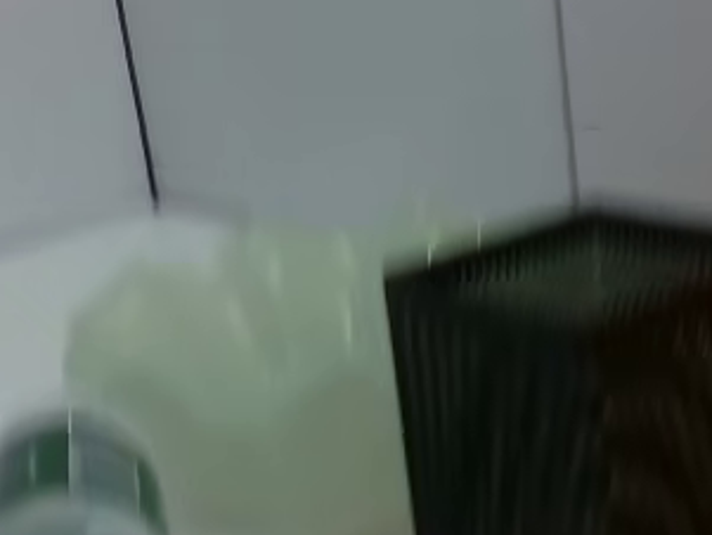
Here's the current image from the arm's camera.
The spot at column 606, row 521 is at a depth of 12.4 inches.
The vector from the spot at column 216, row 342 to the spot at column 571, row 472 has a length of 11.0 inches.
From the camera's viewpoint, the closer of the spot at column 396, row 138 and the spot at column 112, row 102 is the spot at column 396, row 138.
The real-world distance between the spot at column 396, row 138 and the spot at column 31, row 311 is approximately 8.6 inches.
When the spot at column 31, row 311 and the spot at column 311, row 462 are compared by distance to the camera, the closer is the spot at column 311, row 462.
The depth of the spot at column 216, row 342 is 22.6 inches.
